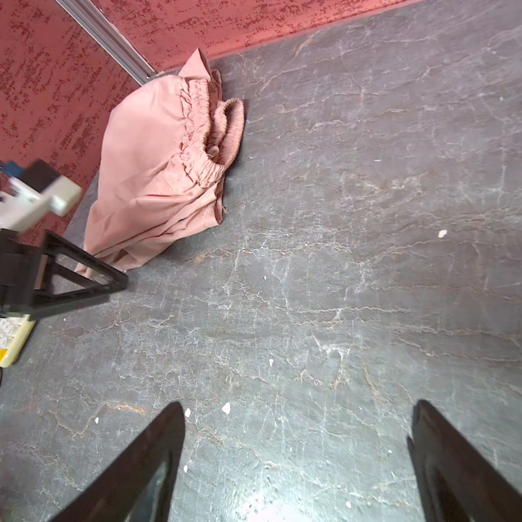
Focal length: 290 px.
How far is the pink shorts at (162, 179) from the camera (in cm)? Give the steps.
Actual span: about 33.1 cm
Opposite edges: (143, 265), (192, 53)
Span in pixels = sqrt((192 - 143)^2 + (265 - 53)^2) = 218 px
Distance from the camera = focal length * actual span / span in pixels = 290 * 33.1 / 218 = 44.0 cm
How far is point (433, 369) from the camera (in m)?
0.211
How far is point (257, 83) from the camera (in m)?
0.451
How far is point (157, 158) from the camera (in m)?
0.447
